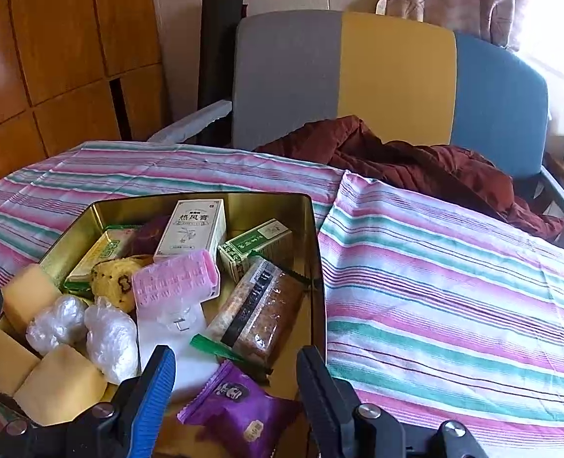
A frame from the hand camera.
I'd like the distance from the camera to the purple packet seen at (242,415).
15cm.

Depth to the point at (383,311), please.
27cm.

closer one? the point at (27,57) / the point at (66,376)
The point at (66,376).

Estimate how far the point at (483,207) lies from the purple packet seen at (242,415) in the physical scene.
54cm.

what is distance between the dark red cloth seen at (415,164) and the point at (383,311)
40cm.

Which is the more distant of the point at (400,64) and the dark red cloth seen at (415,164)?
The point at (400,64).

